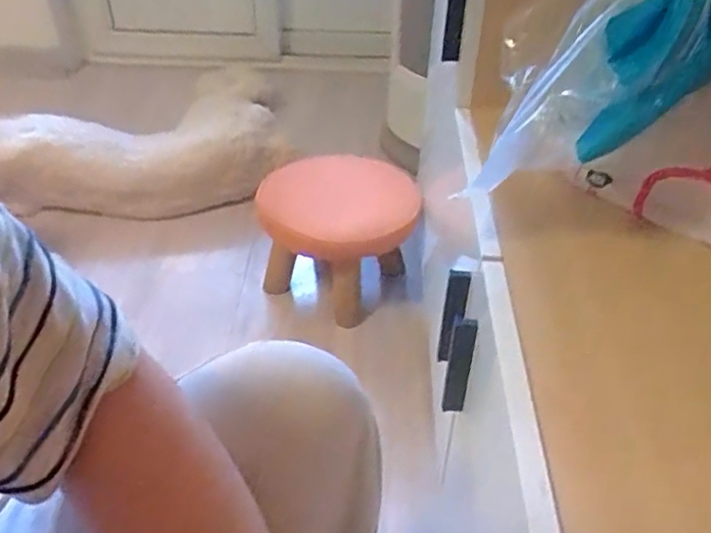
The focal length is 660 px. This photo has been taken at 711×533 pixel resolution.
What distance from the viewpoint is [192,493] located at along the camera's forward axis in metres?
0.346

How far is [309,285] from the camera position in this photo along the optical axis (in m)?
1.247

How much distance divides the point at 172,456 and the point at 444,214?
35.48 inches

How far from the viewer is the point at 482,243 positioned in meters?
0.586

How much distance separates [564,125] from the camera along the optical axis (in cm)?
59.5

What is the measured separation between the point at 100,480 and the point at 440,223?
3.063ft

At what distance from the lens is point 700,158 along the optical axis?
60.0 cm

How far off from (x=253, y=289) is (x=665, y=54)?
36.85 inches

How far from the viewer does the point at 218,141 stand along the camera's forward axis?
4.911 feet

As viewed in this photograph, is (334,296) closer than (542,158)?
No

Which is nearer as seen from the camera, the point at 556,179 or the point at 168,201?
the point at 556,179

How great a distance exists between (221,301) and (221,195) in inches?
11.49

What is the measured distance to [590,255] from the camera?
58.6 cm

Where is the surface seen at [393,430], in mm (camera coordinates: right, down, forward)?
(54, 231, 935)

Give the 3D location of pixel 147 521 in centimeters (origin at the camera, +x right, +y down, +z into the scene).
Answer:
(-10.9, 13.4, 34.5)

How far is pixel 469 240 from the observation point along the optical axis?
1.164 m

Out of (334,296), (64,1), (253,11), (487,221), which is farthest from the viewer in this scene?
(253,11)

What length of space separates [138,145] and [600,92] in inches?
44.77

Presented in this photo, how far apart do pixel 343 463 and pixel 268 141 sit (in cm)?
121.8

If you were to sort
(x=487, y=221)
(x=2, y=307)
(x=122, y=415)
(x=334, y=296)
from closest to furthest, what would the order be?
(x=2, y=307) < (x=122, y=415) < (x=487, y=221) < (x=334, y=296)

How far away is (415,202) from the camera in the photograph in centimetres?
126.4

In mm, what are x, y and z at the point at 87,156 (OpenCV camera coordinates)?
(-568, -233, 1393)

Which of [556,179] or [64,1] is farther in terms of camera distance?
[64,1]
